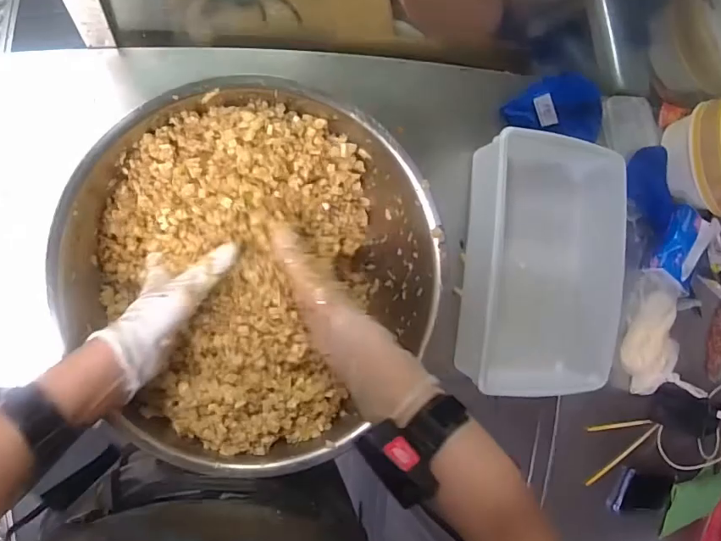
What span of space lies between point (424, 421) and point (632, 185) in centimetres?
53.8

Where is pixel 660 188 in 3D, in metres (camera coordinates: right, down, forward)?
(0.486, -0.113, 0.725)

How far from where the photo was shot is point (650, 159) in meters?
0.704

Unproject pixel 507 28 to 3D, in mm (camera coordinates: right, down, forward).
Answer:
(324, -479, 963)

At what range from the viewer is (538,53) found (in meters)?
0.973

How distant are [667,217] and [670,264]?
0.253 feet

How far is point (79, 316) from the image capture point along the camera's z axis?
0.422 metres

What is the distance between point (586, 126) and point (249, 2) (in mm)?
571

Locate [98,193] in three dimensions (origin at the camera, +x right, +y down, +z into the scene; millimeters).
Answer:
(-238, -69, 429)

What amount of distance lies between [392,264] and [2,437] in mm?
405

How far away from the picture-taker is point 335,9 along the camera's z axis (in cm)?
81.7

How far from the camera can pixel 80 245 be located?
426 millimetres

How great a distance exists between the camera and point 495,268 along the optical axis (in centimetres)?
56.4

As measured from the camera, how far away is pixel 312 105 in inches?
18.82

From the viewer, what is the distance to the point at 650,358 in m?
0.701

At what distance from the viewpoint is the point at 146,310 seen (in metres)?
0.389
